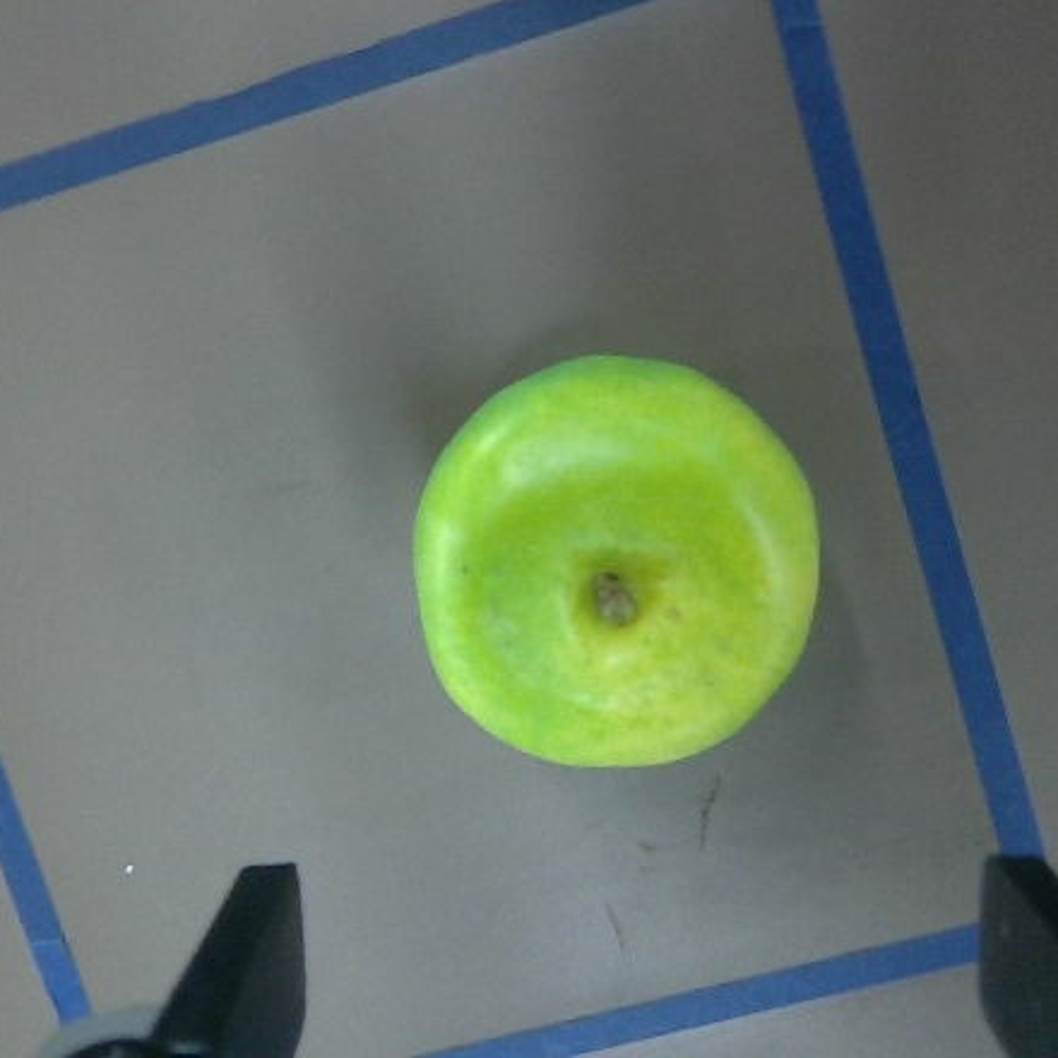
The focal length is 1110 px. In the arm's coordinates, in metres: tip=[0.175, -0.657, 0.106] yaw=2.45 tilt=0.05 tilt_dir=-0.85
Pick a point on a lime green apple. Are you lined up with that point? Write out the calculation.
Lime green apple: pixel (619, 530)
Going straight down, the gripper lands at: (629, 771)
Error right in the image ≈ -0.001 m
Error up in the image ≈ 0.046 m
Image right, in the arm's axes = (cos(yaw), sin(yaw)) = (cos(2.45), sin(2.45)) = (-0.770, 0.638)
Image up, in the arm's axes = (-sin(yaw), cos(yaw)) = (-0.638, -0.770)
Move = error right × image right + error up × image up = -0.001 × (-0.770, 0.638) + 0.046 × (-0.638, -0.770) = (-0.029, -0.036) m
New position = tip + move = (0.175, -0.657) + (-0.029, -0.036) = (0.146, -0.693) m
Distance to move = √((-0.029)² + (-0.036)²) = 0.046 m
Lined up (within 0.02 m)? 0.046 ≥ 0.02, so no
